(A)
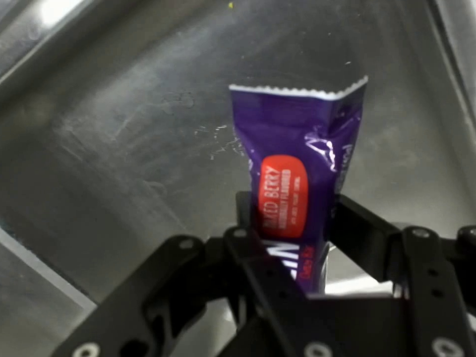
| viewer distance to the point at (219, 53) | 31.1 centimetres. |
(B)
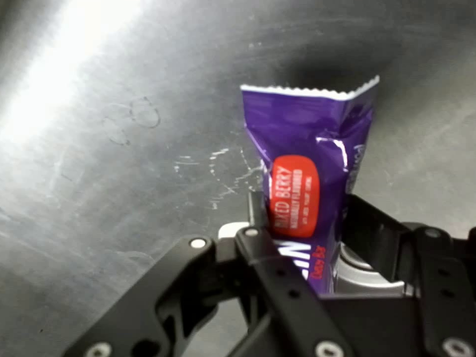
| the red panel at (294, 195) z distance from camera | 13.8 centimetres. |
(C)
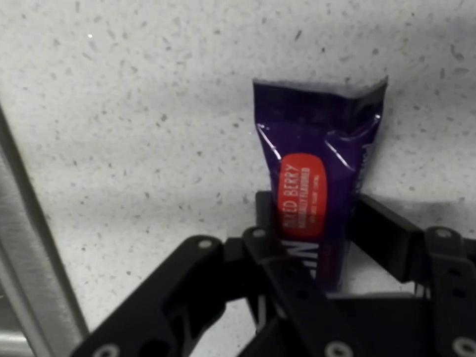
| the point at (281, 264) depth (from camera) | 9.9 centimetres. |
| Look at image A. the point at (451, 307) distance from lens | 8.2 centimetres. |
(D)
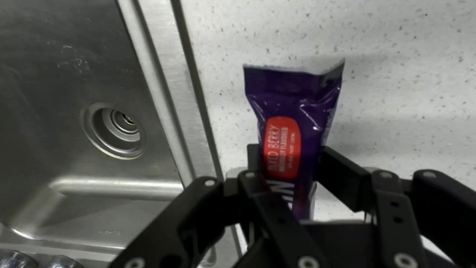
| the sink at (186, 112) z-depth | 24.0 centimetres. |
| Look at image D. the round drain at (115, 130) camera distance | 49.8 centimetres. |
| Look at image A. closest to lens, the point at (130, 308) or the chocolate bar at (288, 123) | The point at (130, 308). |
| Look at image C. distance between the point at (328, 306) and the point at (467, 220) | 11.4 centimetres. |
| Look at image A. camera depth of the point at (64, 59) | 32.0 centimetres. |
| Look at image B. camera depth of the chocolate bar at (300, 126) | 12.5 centimetres. |
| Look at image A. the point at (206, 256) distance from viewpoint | 12.2 centimetres. |
